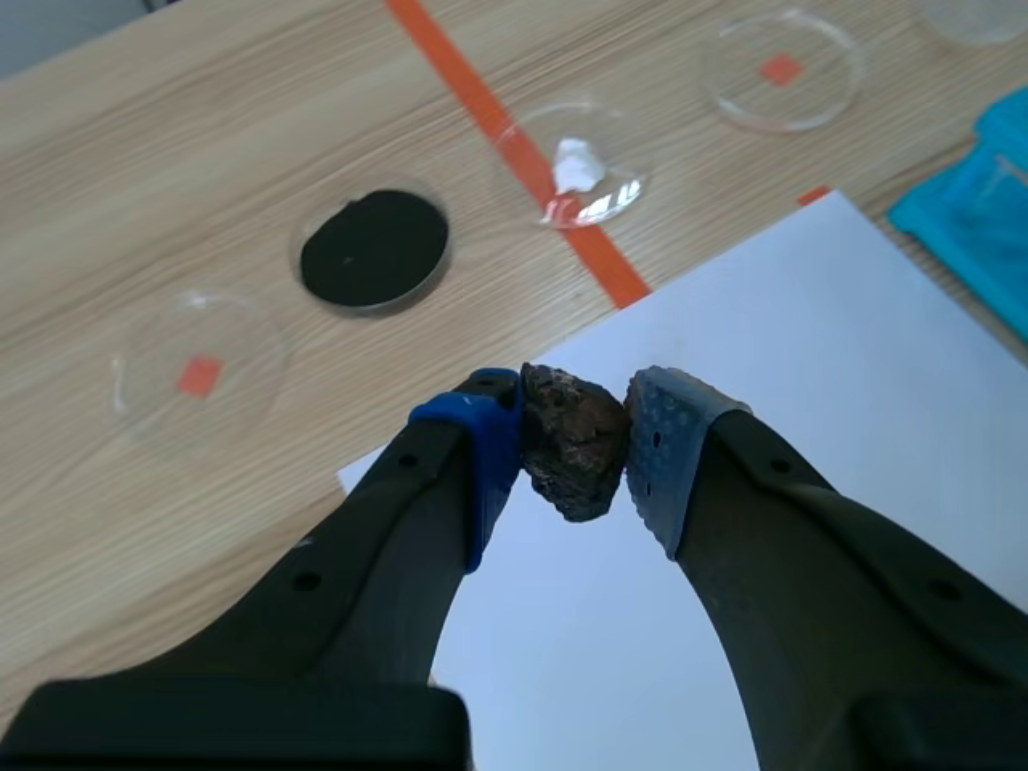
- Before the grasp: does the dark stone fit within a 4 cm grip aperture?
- Yes
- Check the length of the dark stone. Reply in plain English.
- around 3.2 cm
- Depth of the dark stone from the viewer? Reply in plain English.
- Roughly 12.9 cm.
